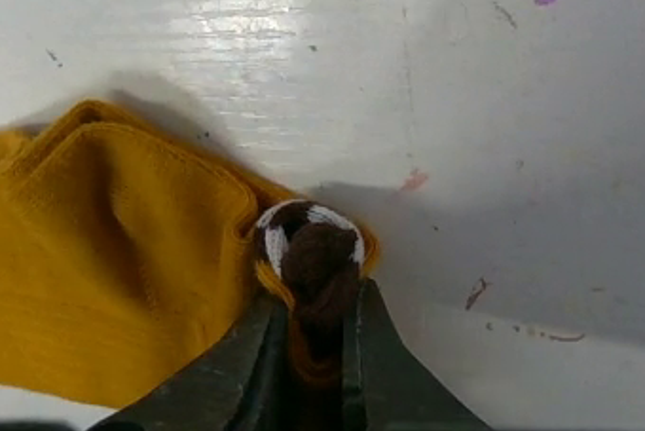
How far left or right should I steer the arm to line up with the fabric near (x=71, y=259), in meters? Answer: Maybe 0.058 m to the left.
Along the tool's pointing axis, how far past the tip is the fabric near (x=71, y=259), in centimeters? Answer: About 1.6 cm, forward only.
